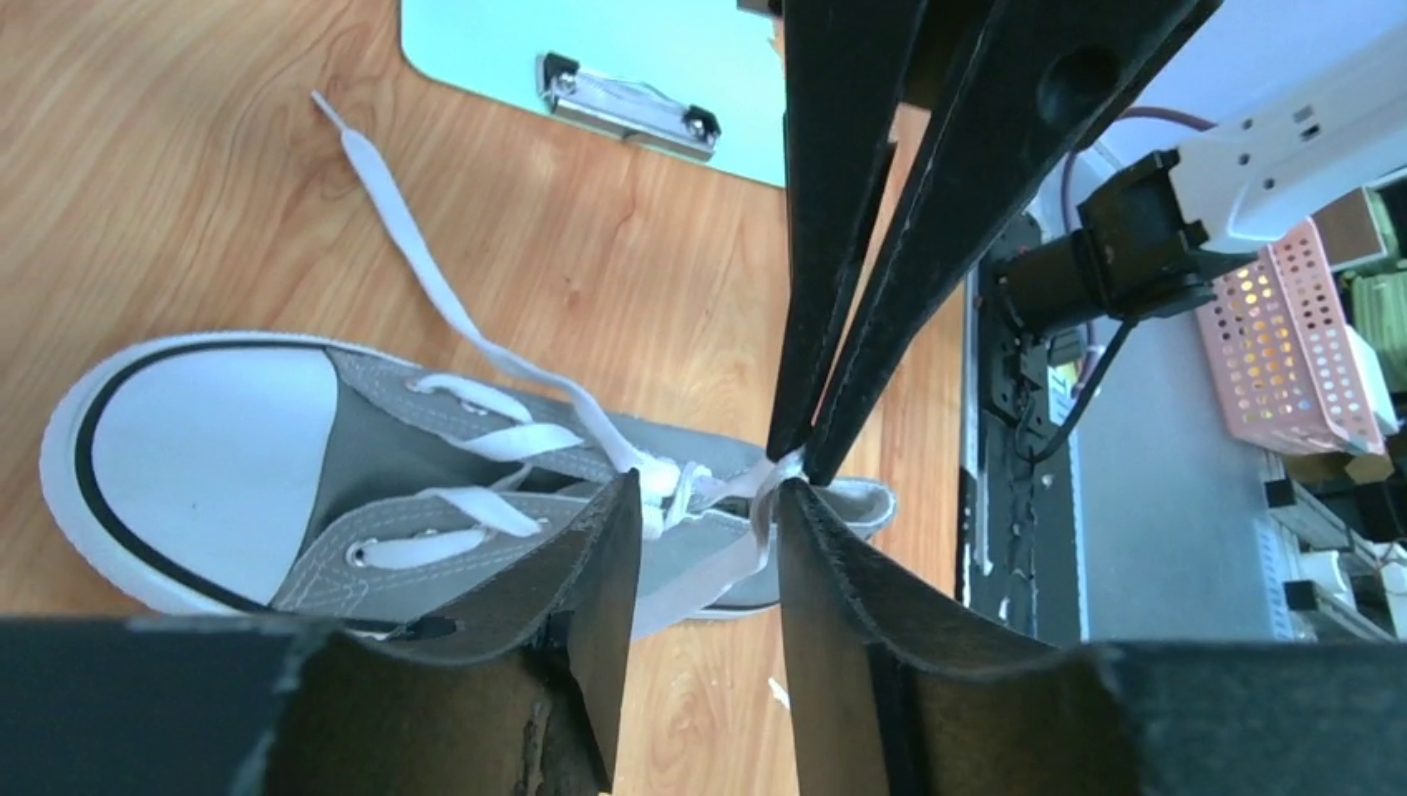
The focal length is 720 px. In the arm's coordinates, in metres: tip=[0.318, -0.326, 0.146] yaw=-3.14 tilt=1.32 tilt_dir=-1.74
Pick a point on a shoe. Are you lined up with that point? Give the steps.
Shoe: at (286, 473)
Where the gripper would land if lowered straight down: (709, 488)
Error right in the image: about -0.073 m
Error up in the image: about 0.012 m
Image right, in the arm's axes = (cos(yaw), sin(yaw)) = (cos(-3.14), sin(-3.14)) = (-1.000, -0.002)
Image up, in the arm's axes = (-sin(yaw), cos(yaw)) = (0.002, -1.000)
Move = error right * image right + error up * image up = -0.073 * (-1.000, -0.002) + 0.012 * (0.002, -1.000) = (0.073, -0.012) m
New position = tip + move = (0.318, -0.326) + (0.073, -0.012) = (0.391, -0.338) m
Length of the move = sqrt(0.073^2 + (-0.012)^2) = 0.074 m
Lined up (within 0.02 m)? 0.074 >= 0.02, so no
